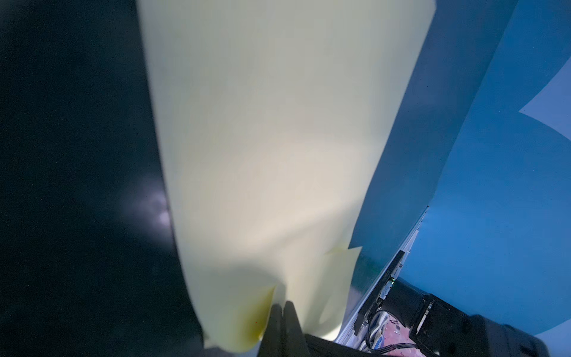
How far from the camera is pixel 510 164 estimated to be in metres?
0.354

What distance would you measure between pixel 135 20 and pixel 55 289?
0.050 metres

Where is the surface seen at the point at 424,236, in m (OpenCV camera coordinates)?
(0.353, 0.115, 0.495)

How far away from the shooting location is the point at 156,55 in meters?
0.037

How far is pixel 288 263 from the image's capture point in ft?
0.310

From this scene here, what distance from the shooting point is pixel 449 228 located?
0.454m

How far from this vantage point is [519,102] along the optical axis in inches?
12.68

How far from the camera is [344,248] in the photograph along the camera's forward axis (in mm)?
145

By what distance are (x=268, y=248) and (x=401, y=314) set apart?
0.388 m

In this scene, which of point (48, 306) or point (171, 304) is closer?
point (48, 306)

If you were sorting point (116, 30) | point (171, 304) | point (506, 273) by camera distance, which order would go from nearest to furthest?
point (116, 30)
point (171, 304)
point (506, 273)

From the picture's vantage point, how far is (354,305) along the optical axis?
0.863ft

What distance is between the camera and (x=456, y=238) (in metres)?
0.454

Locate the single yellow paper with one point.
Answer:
(262, 139)

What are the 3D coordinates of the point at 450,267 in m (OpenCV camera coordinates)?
(0.409, 0.181, 0.485)

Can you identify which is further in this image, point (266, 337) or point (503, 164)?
point (503, 164)

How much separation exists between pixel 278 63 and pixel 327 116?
0.079ft

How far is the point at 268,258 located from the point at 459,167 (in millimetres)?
488
